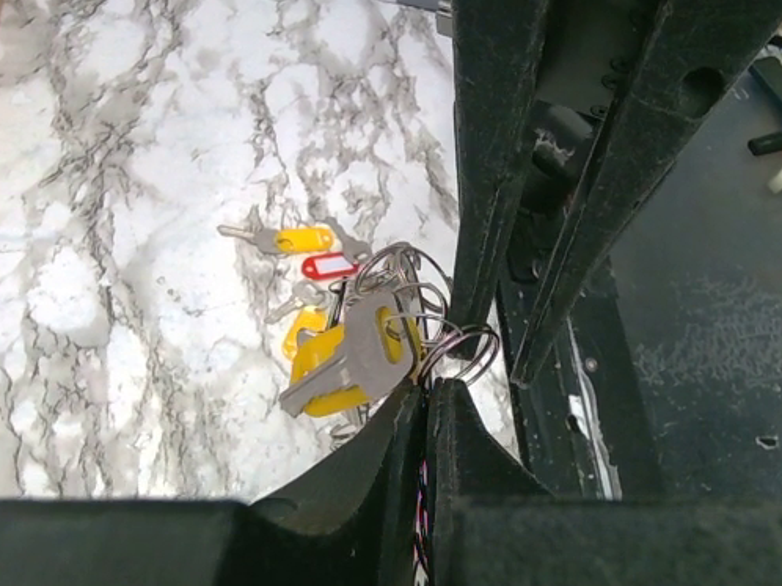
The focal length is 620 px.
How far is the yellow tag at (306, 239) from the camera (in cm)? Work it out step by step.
Physical size ~ 4.6 cm
Edge pixels: (277, 239), (333, 239)
Apparent size = 333 - 277 = 56 px
Distance = focal length * physical size / apparent size = 620 * 4.6 / 56 = 50.9 cm
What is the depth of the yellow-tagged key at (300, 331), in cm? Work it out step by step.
Physical size ~ 4.2 cm
Edge pixels: (283, 349), (321, 311)
Apparent size = sqrt((321 - 283)**2 + (349 - 311)**2) = 54 px
Distance = focal length * physical size / apparent size = 620 * 4.2 / 54 = 48.2 cm
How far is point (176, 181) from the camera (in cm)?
49.8
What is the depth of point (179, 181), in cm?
49.9
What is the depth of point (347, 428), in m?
0.46
